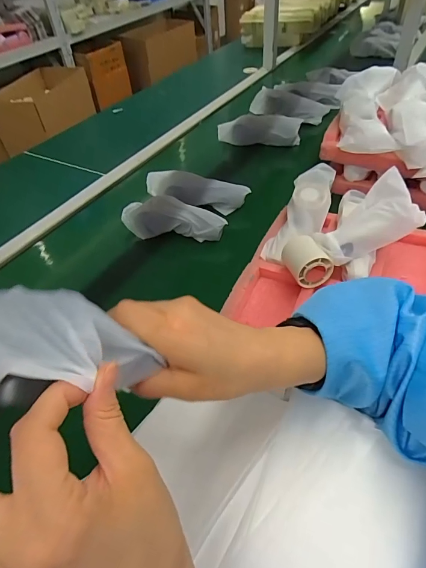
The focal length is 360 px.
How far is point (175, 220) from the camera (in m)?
0.630
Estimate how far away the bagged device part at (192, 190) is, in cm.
70.7
